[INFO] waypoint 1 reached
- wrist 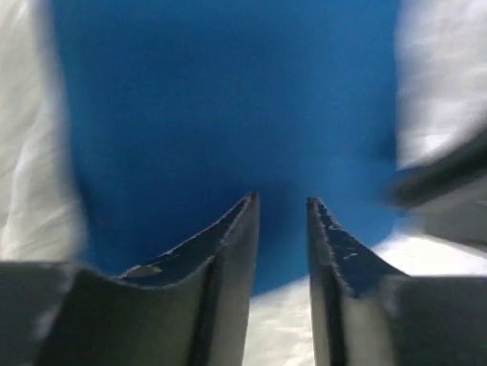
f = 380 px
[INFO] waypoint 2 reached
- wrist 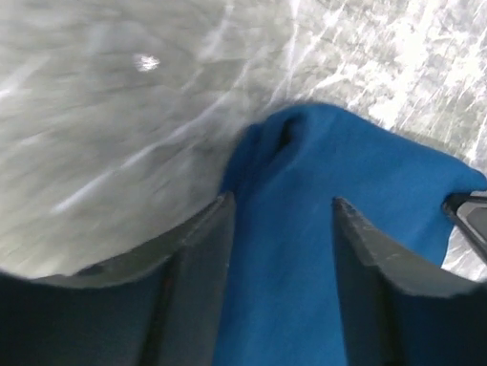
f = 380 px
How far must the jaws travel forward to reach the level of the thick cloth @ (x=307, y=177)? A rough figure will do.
4 centimetres.
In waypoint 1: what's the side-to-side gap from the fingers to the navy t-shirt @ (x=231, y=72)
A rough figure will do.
Left by 3 centimetres.
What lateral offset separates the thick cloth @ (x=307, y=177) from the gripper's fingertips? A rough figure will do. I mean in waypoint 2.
Right by 1 centimetre.
